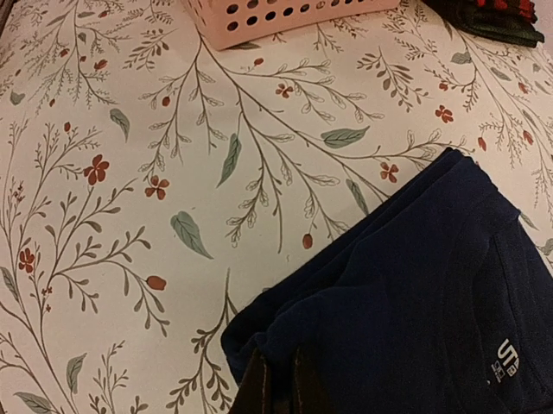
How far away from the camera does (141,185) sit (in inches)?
6.29

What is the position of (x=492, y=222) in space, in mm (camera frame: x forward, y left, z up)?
(145, -130, -10)

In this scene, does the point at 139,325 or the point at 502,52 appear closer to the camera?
the point at 139,325

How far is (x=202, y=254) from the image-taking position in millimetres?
151

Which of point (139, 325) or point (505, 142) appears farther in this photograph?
point (505, 142)

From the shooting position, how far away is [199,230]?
15.5 cm

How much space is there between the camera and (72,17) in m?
0.209

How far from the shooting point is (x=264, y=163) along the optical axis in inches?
6.68

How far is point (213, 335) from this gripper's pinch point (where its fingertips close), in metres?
0.058

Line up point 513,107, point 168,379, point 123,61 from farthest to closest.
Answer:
1. point 513,107
2. point 123,61
3. point 168,379

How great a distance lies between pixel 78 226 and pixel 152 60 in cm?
13.1

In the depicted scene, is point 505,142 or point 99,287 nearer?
point 99,287

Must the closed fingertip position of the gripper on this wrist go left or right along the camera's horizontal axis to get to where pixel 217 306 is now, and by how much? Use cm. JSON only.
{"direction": "left", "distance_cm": 3.2}

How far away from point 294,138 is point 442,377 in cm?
16.1

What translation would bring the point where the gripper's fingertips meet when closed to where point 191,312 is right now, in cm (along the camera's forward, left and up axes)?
(4.7, 4.6, -0.3)

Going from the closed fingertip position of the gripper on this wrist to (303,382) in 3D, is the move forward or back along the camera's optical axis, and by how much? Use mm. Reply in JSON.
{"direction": "back", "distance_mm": 25}

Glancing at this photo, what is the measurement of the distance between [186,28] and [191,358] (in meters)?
0.236

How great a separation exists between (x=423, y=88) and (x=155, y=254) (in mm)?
223

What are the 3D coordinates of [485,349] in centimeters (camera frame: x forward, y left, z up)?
(12.0, -11.3, -7.9)

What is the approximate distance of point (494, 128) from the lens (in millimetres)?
198

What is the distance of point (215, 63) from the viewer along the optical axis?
19.2 centimetres

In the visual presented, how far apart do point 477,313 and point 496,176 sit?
4.46 inches

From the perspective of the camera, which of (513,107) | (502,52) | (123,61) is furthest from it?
(502,52)

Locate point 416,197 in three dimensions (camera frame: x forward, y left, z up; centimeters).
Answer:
(15.7, -7.9, 0.4)

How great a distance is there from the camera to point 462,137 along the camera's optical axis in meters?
0.190

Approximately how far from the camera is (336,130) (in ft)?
0.593

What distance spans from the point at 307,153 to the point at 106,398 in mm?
186
